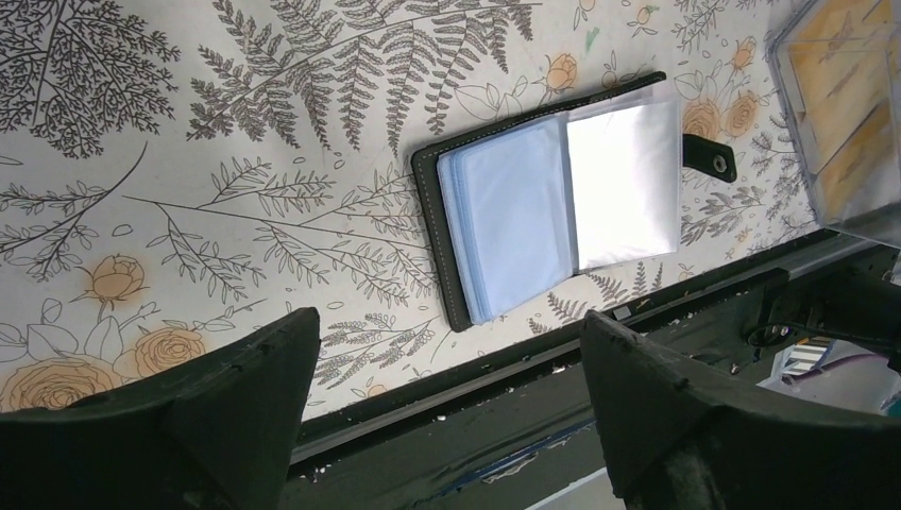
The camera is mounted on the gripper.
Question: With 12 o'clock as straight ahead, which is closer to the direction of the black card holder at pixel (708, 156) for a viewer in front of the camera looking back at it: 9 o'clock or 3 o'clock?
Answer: 9 o'clock

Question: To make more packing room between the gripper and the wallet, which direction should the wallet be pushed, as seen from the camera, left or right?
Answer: right

